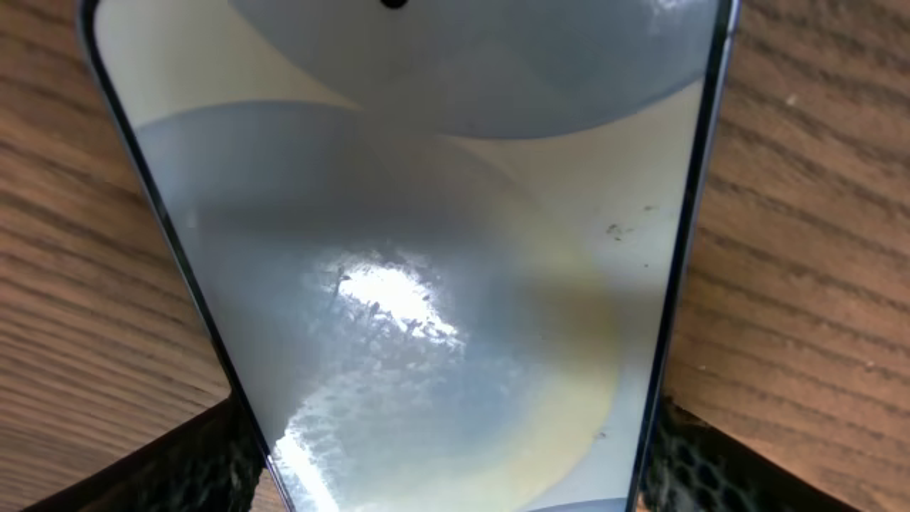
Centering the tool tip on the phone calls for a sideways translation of 0.4 centimetres to the left.
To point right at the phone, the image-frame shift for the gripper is up.
